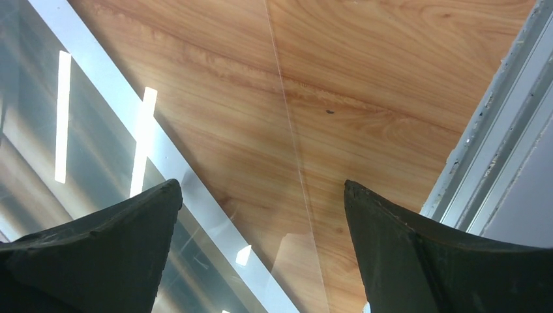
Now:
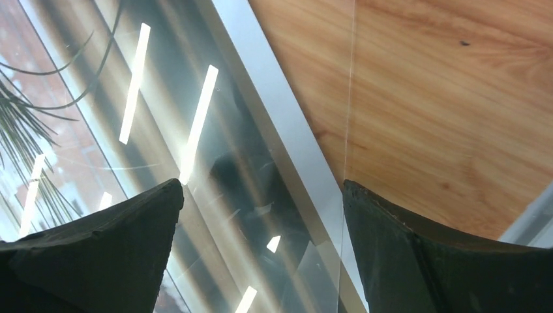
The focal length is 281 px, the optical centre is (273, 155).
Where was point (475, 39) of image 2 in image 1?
[337, 107]
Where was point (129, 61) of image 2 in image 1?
[27, 152]
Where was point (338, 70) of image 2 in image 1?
[229, 142]
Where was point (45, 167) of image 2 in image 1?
out of view
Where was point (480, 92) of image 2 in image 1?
[350, 150]
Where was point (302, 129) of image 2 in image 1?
[208, 198]
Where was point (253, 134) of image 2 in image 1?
hidden
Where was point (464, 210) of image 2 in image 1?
hidden
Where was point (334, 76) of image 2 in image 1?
[228, 148]
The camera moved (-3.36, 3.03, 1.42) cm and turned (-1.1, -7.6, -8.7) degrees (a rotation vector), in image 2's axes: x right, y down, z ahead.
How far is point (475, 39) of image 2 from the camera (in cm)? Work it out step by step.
In image 1: (337, 107)
Lens distortion: small
Corrected for the turn = (337, 107) rotated by (1.1, 7.6, 8.7) degrees = (385, 113)
Parallax in x = 385 − 475 = -90 px
Pixels from centre = 385 − 273 = 112 px
Depth = (focal length × move right − pixels from centre × move ahead) ÷ parallax = (281 × (-3.36) − 112 × 1.42) ÷ (-90) = (-944.16 − 159.04) ÷ (-90) = -1103.2 ÷ (-90) = 12.3 cm
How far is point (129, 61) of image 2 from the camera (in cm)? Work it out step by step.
In image 1: (27, 152)
Lens distortion: small
Corrected for the turn = (27, 152) rotated by (1.1, 7.6, 8.7) degrees = (89, 116)
Parallax in y = 116 − 61 = 55 px
Pixels from centre = 116 − 155 = -39 px
Depth = (focal length × move down − pixels from centre × move ahead) ÷ parallax = (281 × 3.03 − (-39) × 1.42) ÷ 55 = (851.43 − (-55.38)) ÷ 55 = 906.81 ÷ 55 = 16.5 cm
